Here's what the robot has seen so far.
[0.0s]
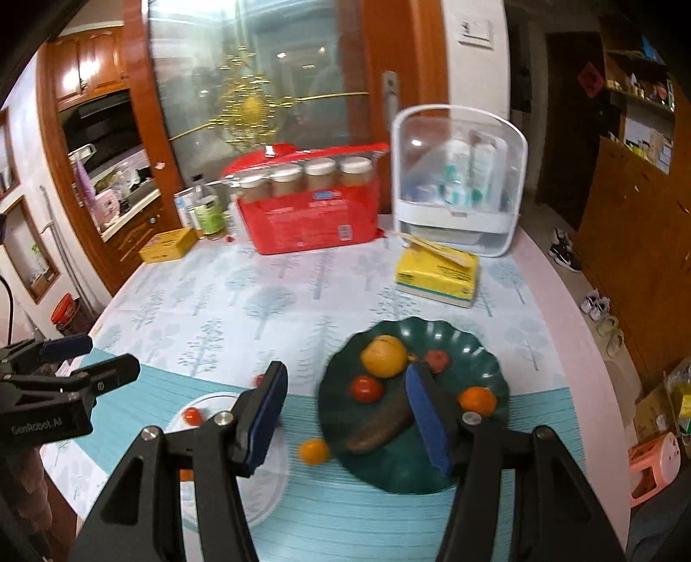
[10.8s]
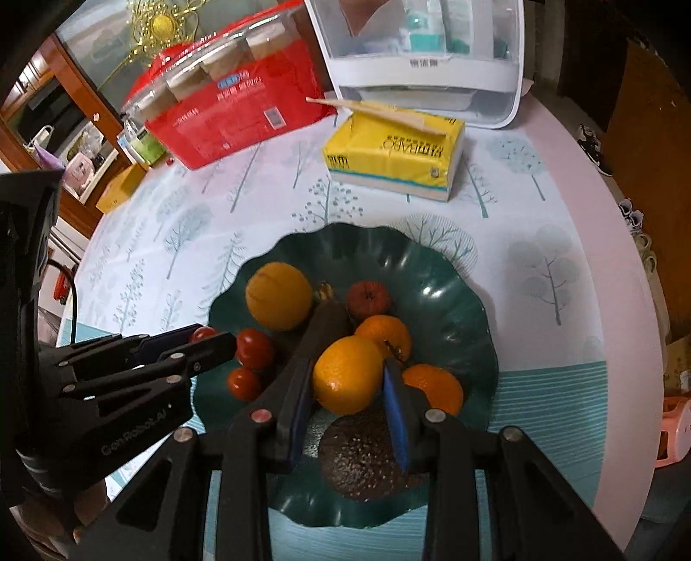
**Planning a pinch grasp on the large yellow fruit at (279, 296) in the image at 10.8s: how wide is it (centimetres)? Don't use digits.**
Five centimetres

